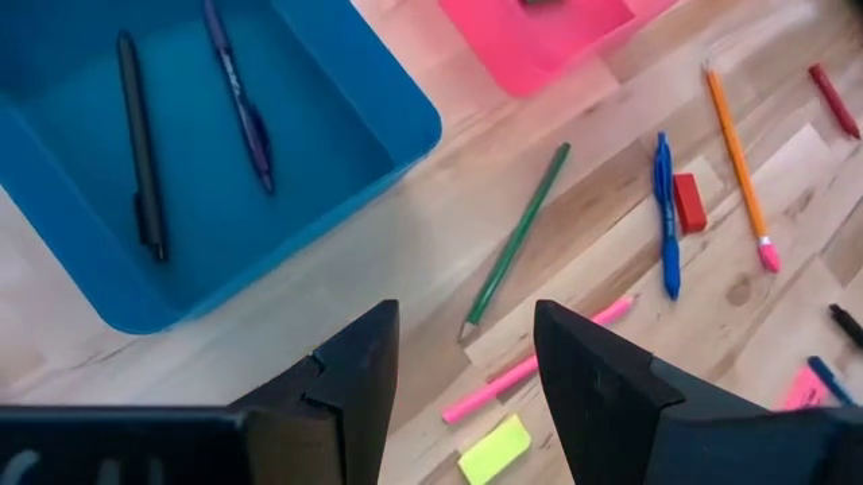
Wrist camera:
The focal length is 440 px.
Question: Determine whether the green pencil near [519, 233] is within 0.37 metres of the end-effector fingertips.
Answer: Yes.

Question: left or right to line up w/ the blue pen near [664, 166]?
Answer: right

Question: How far forward until the jaws are level with the blue pen near [664, 166] (m)? Digits only.
Answer: 0.27

